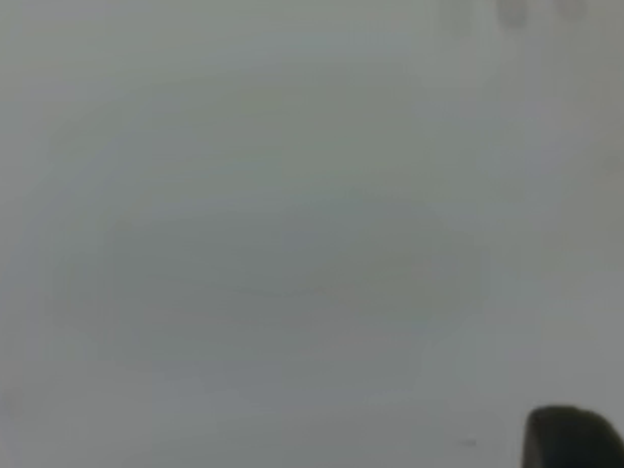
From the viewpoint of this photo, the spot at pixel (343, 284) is 20.3 inches away.
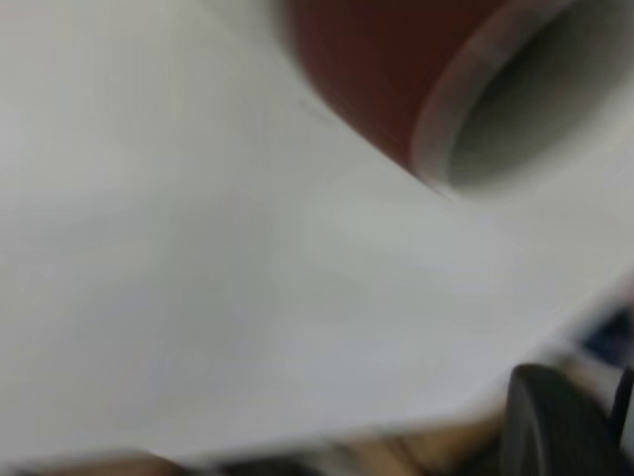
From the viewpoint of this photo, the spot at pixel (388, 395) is 24.6 inches away.
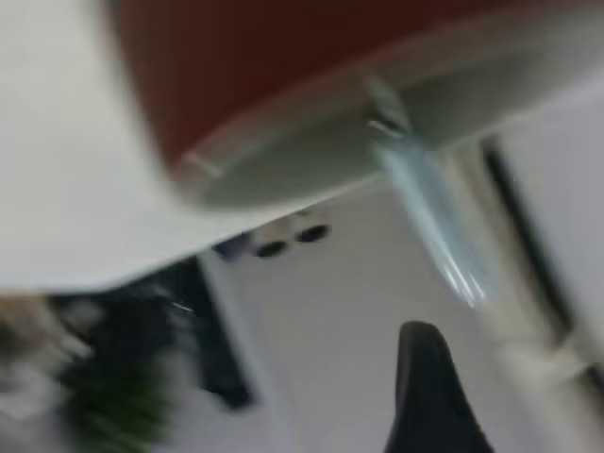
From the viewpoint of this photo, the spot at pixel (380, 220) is 55.3 inches away.
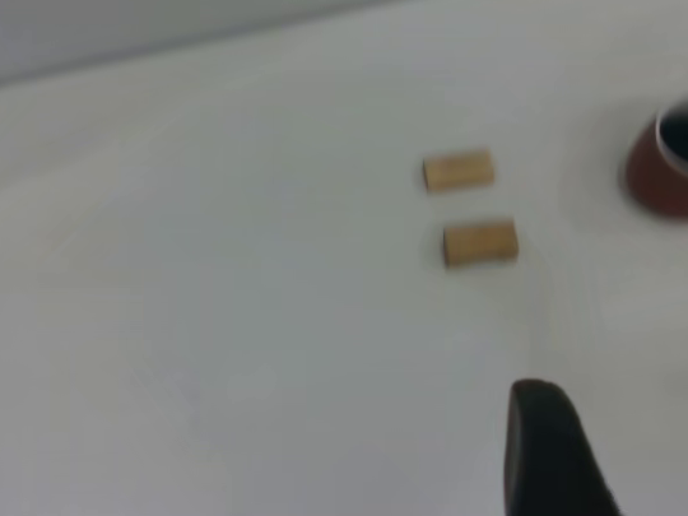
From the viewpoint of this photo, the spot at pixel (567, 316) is 26.1 inches away.
